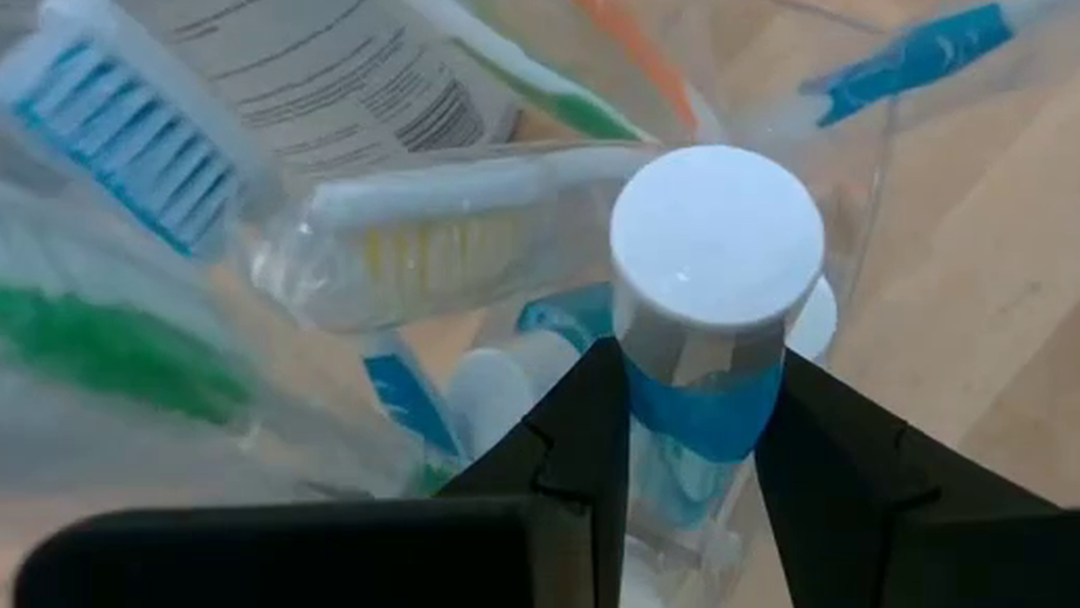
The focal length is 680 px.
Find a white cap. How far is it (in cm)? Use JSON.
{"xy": [714, 219], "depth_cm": 7.6}
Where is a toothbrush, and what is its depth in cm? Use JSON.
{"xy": [90, 84], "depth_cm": 6.8}
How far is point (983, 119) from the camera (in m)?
0.23
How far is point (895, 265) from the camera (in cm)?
21.7
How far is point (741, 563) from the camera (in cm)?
19.5
